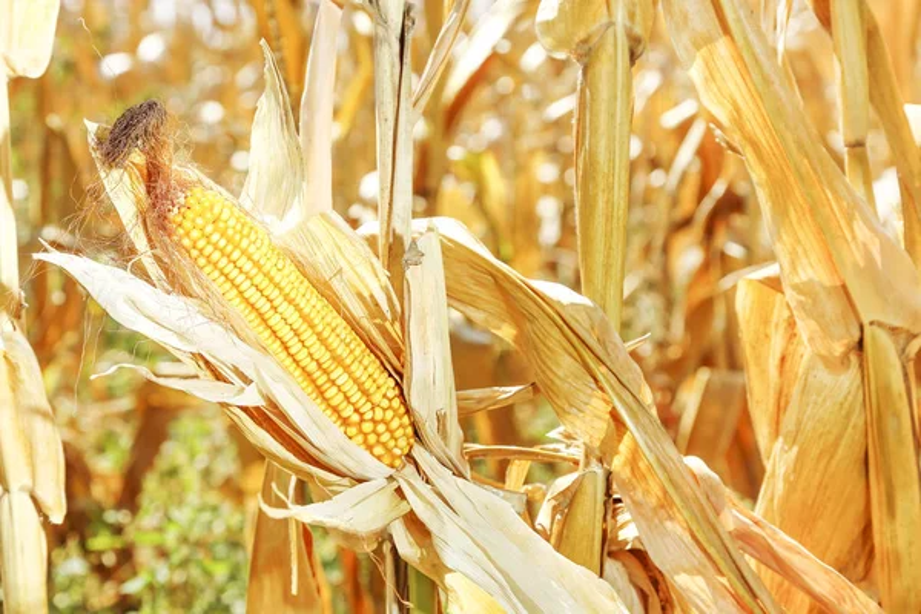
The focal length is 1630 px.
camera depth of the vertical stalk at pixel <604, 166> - 87.8cm.
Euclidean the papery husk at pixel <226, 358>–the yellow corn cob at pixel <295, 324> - 4.0cm.
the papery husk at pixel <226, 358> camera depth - 81.9cm.
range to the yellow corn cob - 81.1cm.
